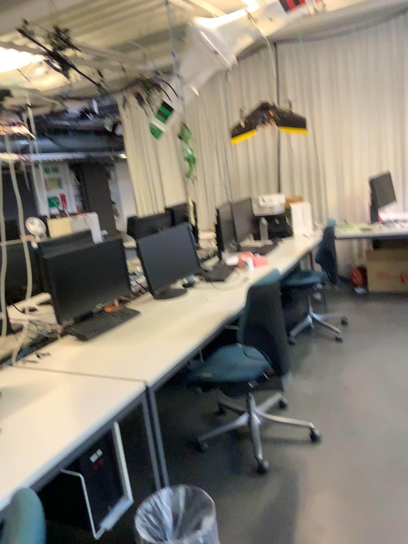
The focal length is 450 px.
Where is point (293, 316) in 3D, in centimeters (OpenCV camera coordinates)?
(70, 37, 358)

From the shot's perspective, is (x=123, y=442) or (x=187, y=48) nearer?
(x=123, y=442)

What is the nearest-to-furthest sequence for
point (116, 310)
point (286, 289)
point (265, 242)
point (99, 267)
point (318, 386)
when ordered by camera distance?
point (99, 267) → point (116, 310) → point (318, 386) → point (286, 289) → point (265, 242)

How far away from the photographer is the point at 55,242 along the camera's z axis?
99.8 inches

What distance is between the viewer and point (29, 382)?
1972mm

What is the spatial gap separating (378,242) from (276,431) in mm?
2810

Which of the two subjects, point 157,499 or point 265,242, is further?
point 265,242

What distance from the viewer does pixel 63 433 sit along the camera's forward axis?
1.53m

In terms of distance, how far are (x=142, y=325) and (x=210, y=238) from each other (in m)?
1.46

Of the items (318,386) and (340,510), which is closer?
(340,510)

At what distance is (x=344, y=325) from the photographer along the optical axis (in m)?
4.08

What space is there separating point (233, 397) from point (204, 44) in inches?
108

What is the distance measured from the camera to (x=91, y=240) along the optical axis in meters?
2.79

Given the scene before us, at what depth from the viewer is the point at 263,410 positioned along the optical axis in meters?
2.76

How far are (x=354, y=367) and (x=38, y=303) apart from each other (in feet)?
7.32

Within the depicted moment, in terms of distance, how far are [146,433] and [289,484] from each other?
2.63 feet

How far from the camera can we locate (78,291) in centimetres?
247

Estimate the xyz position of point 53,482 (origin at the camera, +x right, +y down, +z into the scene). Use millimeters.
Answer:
(-607, 848, 1810)

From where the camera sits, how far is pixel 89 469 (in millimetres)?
1827

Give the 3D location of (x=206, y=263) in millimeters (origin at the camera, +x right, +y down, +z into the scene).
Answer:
(11, -56, 3654)

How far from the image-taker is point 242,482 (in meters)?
2.25

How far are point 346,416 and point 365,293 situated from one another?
2.42 metres

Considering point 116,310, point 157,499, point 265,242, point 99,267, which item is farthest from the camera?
point 265,242
